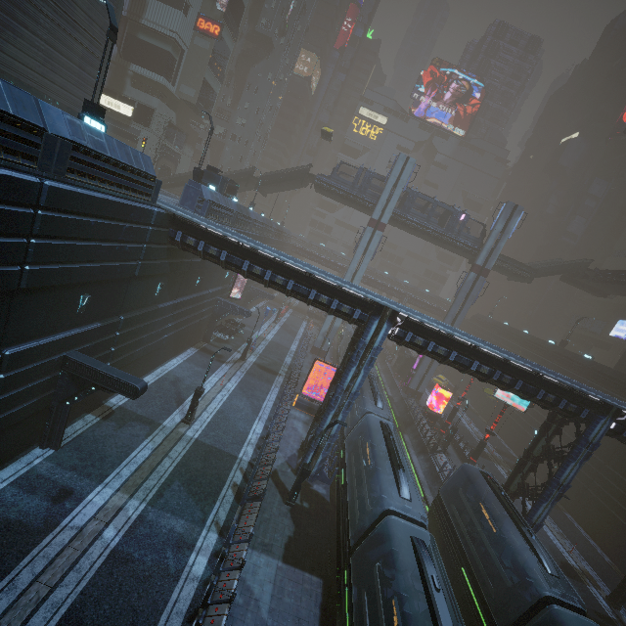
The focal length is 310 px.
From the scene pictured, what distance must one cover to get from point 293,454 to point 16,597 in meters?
14.2

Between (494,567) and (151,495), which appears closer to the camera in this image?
(151,495)

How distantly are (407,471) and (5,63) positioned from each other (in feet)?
100

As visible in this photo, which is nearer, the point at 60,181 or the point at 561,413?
the point at 60,181

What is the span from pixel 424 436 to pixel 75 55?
40956 mm

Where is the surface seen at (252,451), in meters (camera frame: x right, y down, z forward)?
(-3.85, 8.86, 20.03)

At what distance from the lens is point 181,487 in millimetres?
15547

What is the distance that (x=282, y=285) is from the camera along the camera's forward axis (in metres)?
17.6

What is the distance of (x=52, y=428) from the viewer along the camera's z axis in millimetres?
14352

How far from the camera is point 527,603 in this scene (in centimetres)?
1259

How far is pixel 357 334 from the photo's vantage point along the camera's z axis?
20.1 meters

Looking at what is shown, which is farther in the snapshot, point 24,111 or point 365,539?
point 365,539

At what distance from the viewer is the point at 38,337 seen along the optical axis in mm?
12188

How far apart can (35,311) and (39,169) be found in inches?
197

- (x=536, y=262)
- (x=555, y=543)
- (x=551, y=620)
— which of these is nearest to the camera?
(x=551, y=620)

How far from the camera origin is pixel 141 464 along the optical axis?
15.9m

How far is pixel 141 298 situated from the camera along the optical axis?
18.0 m

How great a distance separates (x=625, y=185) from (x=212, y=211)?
7971cm

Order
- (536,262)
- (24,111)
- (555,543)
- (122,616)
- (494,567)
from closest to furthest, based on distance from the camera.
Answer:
(24,111) < (122,616) < (494,567) < (555,543) < (536,262)

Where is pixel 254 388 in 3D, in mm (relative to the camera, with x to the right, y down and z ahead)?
(-5116, 6664, 27516)

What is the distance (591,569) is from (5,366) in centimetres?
3755

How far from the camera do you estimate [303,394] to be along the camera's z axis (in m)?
27.2

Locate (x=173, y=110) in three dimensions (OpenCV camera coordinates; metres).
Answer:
(-19.62, -28.57, 44.06)
